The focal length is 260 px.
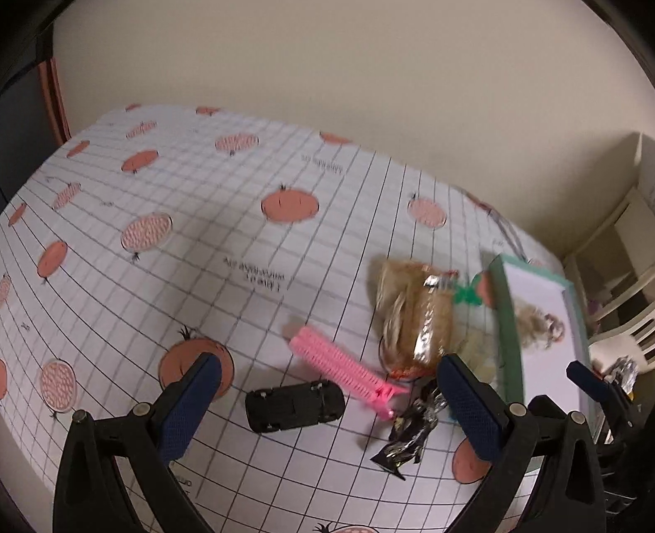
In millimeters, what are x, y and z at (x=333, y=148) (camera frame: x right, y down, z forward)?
(9, -199, 398)

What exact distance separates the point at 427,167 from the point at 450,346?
40.1cm

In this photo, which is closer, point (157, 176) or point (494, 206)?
point (157, 176)

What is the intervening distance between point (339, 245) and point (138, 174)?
329mm

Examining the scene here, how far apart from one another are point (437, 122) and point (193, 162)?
42.9 centimetres

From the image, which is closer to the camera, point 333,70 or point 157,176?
point 157,176

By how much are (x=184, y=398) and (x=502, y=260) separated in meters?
0.367

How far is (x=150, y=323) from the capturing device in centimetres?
19.3

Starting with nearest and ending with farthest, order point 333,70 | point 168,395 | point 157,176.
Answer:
point 168,395 → point 157,176 → point 333,70

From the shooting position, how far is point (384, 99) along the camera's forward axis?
39.9cm

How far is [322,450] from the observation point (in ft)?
0.545

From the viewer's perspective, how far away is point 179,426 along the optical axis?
6.0 cm

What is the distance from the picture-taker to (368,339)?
0.229 metres

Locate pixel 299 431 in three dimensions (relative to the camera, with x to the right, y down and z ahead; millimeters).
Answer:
(-23, 132, 172)

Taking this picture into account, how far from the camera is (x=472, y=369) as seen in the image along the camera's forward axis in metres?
0.205

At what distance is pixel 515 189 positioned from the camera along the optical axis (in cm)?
41.9

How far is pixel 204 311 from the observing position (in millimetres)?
212

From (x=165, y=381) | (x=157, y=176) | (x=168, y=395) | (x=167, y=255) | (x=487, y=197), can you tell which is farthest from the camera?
(x=487, y=197)

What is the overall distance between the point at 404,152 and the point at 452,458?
0.513 m

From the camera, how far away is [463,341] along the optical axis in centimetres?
21.6

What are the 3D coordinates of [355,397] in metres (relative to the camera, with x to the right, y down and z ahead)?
(0.024, 0.111, 0.197)

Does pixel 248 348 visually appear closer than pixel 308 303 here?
Yes

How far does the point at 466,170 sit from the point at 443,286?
377 mm
